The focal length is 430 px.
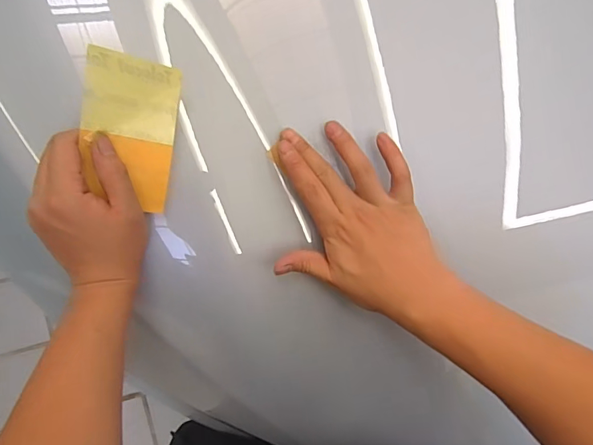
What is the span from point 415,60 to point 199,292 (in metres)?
1.808

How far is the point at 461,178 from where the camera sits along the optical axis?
6.202 ft

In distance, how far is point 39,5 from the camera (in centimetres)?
60.5

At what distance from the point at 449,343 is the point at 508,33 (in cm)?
152.8

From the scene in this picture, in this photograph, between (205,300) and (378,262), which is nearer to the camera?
(378,262)

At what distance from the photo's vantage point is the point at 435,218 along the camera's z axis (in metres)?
2.008

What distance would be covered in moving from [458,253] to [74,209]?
1.893m

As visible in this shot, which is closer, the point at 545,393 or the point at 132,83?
the point at 545,393

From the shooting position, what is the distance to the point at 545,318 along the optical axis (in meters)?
1.937

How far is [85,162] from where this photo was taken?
313mm

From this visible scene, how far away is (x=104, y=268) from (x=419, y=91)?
1895 mm

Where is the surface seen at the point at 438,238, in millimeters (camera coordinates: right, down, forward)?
(648, 82, 2012)

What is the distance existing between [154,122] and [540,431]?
362mm

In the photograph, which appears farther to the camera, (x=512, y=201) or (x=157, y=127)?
(x=512, y=201)

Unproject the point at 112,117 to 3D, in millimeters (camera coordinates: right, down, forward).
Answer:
(-137, -77, 319)

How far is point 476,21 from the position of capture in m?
1.767

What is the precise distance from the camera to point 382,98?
5.345ft

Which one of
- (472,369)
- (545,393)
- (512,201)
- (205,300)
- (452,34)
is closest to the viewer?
(545,393)

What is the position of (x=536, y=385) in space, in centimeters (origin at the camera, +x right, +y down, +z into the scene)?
(16.2, 11.1, 29.2)

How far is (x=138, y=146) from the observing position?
1.101 ft

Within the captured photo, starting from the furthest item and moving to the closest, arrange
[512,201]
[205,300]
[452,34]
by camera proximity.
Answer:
[452,34]
[512,201]
[205,300]

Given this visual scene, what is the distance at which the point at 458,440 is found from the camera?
518 millimetres

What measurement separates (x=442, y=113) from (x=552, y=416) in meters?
1.736
